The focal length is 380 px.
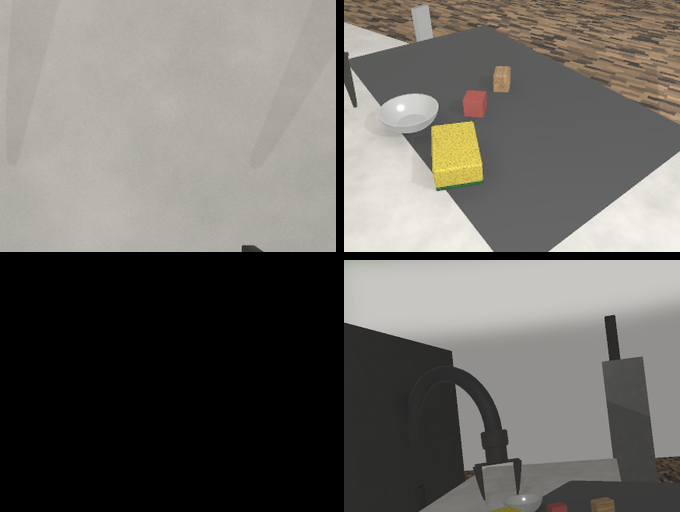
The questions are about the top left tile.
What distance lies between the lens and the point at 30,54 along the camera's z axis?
13.5cm

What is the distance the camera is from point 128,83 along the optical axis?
0.465 ft

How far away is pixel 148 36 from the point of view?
0.459 feet

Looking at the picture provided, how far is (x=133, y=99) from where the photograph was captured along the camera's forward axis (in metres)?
0.143

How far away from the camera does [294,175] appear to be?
0.514 ft

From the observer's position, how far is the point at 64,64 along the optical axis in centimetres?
13.7

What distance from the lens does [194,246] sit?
0.511 ft

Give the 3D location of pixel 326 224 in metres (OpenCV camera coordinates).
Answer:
(0.060, 0.038, 0.162)

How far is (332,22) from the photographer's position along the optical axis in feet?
0.488

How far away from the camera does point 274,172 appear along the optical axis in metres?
0.155
